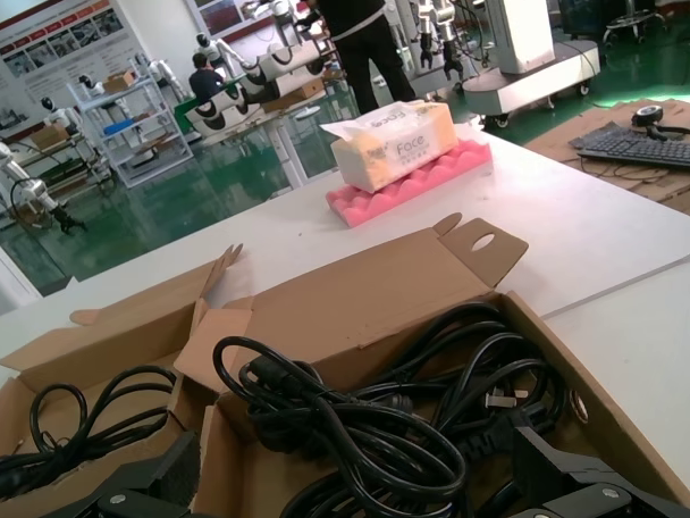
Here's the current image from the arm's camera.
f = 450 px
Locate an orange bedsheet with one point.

no orange bedsheet in this image

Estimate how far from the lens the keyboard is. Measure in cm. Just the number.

112

